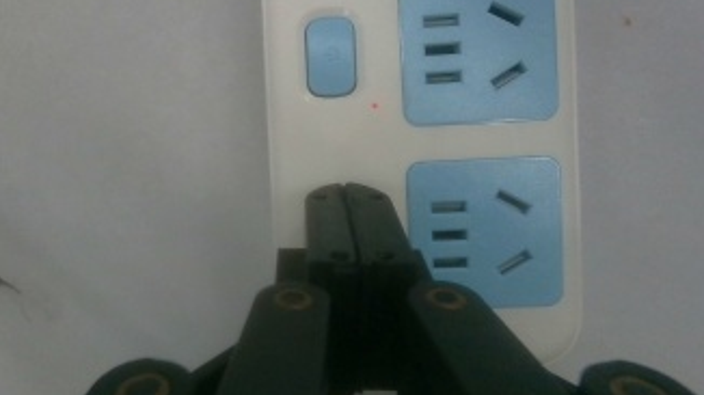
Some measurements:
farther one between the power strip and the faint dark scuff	The faint dark scuff.
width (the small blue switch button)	0.4 inches.
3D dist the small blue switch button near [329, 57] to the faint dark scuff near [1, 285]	4.8 inches.
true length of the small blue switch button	0.7 inches.
